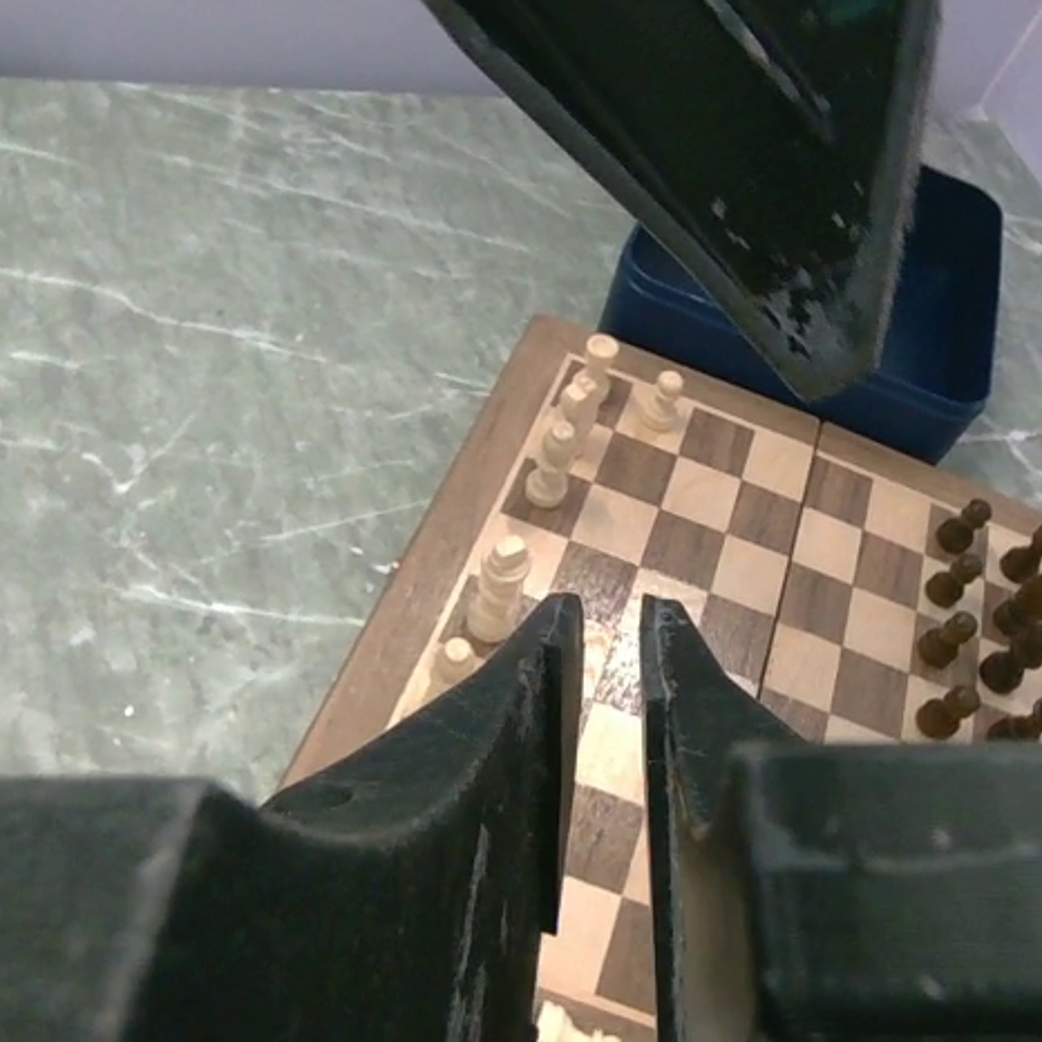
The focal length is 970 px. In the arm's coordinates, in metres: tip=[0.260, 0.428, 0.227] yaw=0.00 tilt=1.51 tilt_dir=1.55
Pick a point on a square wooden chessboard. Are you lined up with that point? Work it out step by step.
Square wooden chessboard: pixel (745, 515)
Where the gripper would land if lowered straight down: (457, 939)
Gap right in the picture ≈ 0.099 m
Gap up in the picture ≈ 0.169 m
Picture right, in the arm's axes = (cos(yaw), sin(yaw)) = (cos(0.00), sin(0.00)) = (1.000, 0.000)
Picture up, in the arm's axes = (-sin(yaw), cos(yaw)) = (0.000, 1.000)
Move = gap right × picture right + gap up × picture up = 0.099 × (1.000, 0.000) + 0.169 × (0.000, 1.000) = (0.099, 0.169) m
Goal = tip + move = (0.260, 0.428) + (0.099, 0.169) = (0.359, 0.597) m
Length of the move = √(0.099² + 0.169²) = 0.196 m
Lined up (within 0.02 m)? 0.196 ≥ 0.02, so no
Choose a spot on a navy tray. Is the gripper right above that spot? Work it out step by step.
Navy tray: pixel (911, 405)
Where the gripper would land if lowered straight down: (457, 939)
Gap right in the picture ≈ 0.172 m
Gap up in the picture ≈ 0.226 m
Picture right, in the arm's axes = (cos(yaw), sin(yaw)) = (cos(0.00), sin(0.00)) = (1.000, 0.000)
Picture up, in the arm's axes = (-sin(yaw), cos(yaw)) = (0.000, 1.000)
Move = gap right × picture right + gap up × picture up = 0.172 × (1.000, 0.000) + 0.226 × (0.000, 1.000) = (0.172, 0.226) m
Goal = tip + move = (0.260, 0.428) + (0.172, 0.226) = (0.432, 0.654) m
Length of the move = √(0.172² + 0.226²) = 0.284 m
Lined up (within 0.02 m)? 0.284 ≥ 0.02, so no
